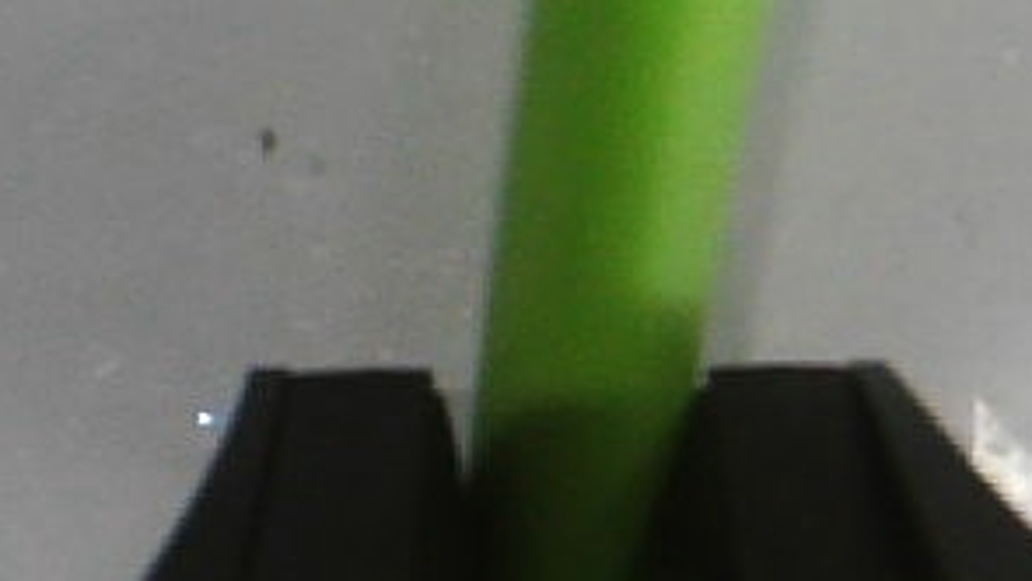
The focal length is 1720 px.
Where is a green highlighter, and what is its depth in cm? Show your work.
Position in the image: (620, 253)
Endpoints: (484, 328), (705, 358)
Span in the image = sqrt((705 - 484)^2 + (358 - 328)^2) = 223 px
Actual span ≈ 1.4 cm
Distance from the camera = focal length * actual span / span in the image = 1720 * 1.4 / 223 = 10.8 cm
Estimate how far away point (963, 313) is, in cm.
12.5
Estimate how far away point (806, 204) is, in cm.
12.3
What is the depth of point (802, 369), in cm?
10.9
